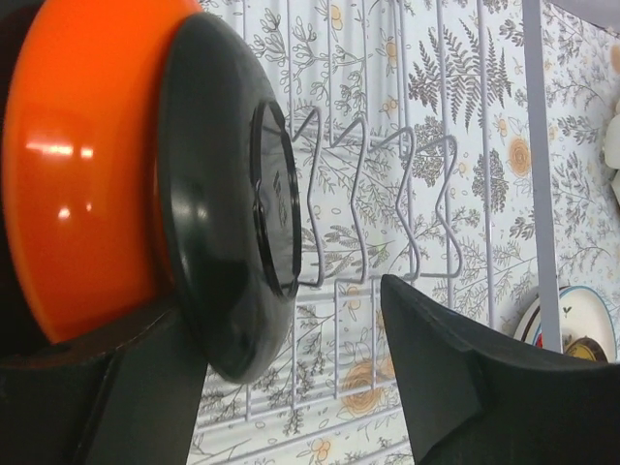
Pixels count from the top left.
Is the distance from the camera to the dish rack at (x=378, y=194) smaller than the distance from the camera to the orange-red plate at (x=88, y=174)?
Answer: No.
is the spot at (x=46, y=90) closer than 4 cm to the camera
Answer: No.
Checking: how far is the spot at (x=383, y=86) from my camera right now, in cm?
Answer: Approx. 29.3 cm.
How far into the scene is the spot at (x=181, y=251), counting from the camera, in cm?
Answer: Approx. 9.9 cm.
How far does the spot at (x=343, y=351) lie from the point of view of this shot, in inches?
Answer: Approx. 10.7 in.
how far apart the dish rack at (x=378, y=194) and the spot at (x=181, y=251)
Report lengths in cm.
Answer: Approx. 21.4 cm.
